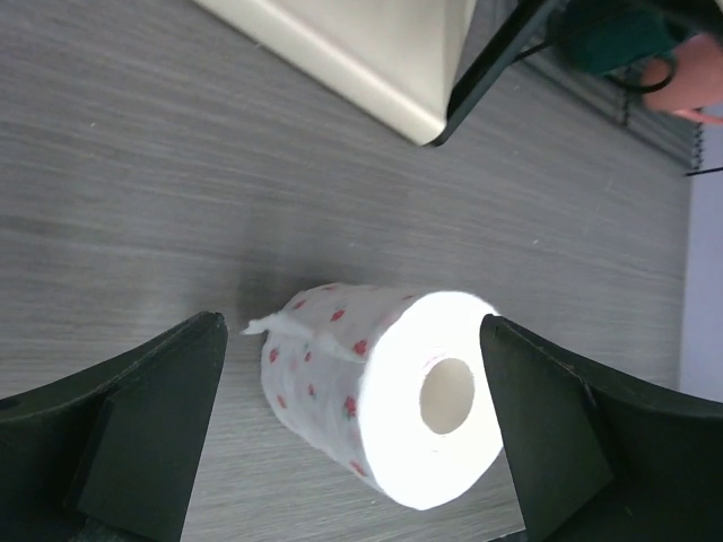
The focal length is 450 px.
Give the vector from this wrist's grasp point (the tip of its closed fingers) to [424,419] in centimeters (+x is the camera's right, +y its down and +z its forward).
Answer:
(3.3, 5.3, 6.6)

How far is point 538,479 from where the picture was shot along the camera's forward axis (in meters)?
0.105

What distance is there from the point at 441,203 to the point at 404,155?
52 mm

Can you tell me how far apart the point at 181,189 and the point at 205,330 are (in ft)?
0.513

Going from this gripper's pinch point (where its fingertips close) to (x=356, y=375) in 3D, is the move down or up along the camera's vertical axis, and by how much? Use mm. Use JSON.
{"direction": "down", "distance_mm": 27}

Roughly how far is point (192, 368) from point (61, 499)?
0.175 ft

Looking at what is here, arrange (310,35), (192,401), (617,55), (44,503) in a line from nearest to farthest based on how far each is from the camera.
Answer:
1. (44,503)
2. (192,401)
3. (310,35)
4. (617,55)

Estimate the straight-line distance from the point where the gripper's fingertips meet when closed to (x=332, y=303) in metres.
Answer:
0.110

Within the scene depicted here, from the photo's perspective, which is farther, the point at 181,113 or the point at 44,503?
the point at 181,113

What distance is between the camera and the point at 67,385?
0.283ft

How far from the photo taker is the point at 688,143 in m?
0.642

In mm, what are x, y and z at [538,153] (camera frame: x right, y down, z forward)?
(177, -122, 446)

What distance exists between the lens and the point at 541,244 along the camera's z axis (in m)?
0.450

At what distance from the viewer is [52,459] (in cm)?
6.6

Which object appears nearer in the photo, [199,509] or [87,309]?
[87,309]

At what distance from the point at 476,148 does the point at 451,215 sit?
69 mm

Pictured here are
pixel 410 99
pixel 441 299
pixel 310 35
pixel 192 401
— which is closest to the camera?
pixel 192 401

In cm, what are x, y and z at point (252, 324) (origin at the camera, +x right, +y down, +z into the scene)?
(-7.0, 3.3, 28.4)

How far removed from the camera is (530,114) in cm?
43.9

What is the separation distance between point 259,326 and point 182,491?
0.575ft

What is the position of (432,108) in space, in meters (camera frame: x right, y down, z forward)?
(0.052, -0.123, 0.331)

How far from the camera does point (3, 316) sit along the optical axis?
0.214m

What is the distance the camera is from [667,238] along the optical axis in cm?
60.9

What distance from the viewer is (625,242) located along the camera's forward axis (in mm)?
544

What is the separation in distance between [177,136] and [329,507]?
26.9 cm

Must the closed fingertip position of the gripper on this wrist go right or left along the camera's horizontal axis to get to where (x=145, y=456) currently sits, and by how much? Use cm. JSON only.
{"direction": "left", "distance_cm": 4.3}

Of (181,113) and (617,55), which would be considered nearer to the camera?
(181,113)
